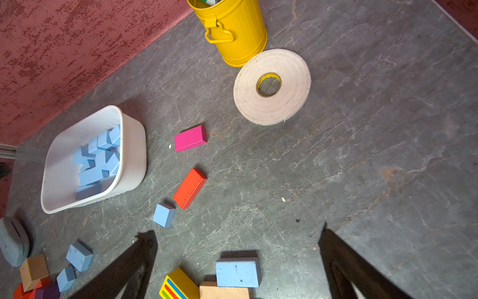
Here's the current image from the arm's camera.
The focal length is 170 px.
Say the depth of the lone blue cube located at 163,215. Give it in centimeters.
28.9cm

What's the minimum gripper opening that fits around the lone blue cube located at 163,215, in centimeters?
3.5cm

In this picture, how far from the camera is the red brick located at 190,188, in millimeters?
281mm

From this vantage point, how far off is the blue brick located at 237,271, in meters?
0.225m

